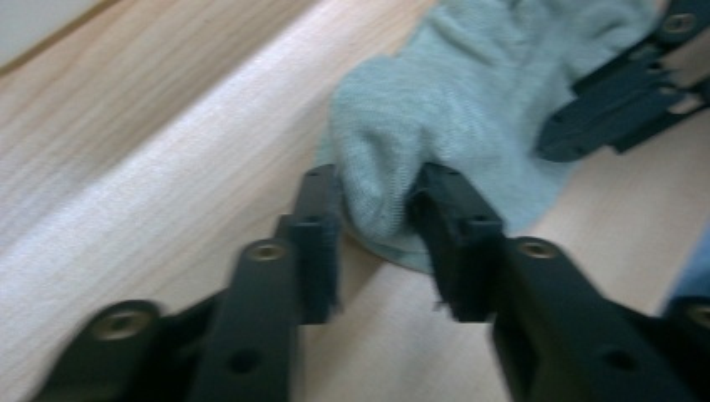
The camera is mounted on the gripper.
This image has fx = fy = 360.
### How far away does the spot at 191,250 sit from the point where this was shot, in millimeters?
~111 millimeters

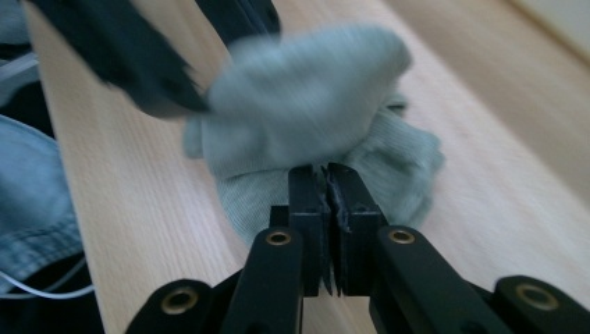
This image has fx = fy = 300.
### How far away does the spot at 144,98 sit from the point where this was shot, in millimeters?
~75 millimeters

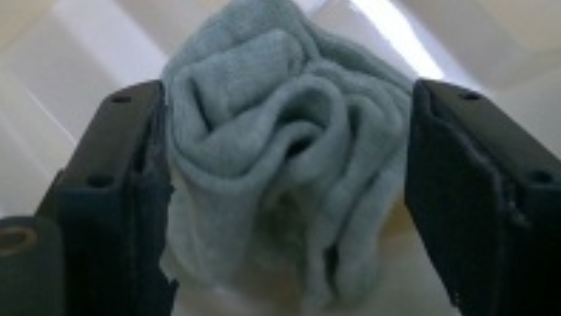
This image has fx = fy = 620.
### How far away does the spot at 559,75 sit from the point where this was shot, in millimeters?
~171 millimeters

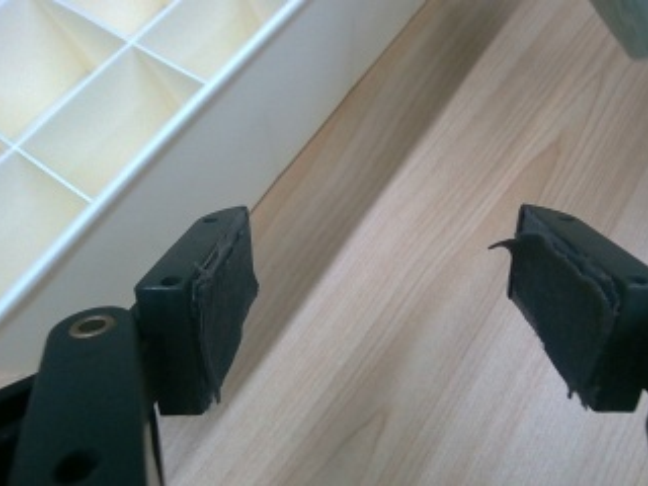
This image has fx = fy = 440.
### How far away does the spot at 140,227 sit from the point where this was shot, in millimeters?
~130 millimeters

